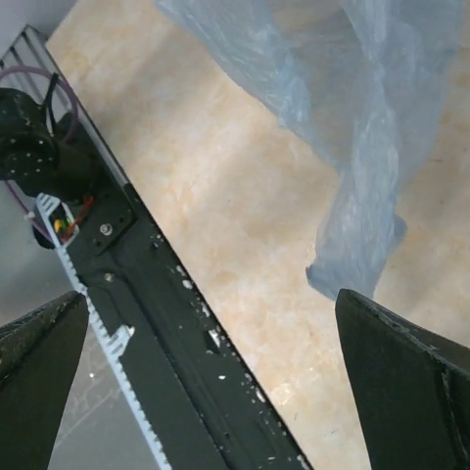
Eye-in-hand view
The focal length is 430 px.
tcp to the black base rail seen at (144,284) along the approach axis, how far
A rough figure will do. Approx. 17 centimetres.
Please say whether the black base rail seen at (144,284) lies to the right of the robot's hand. No.
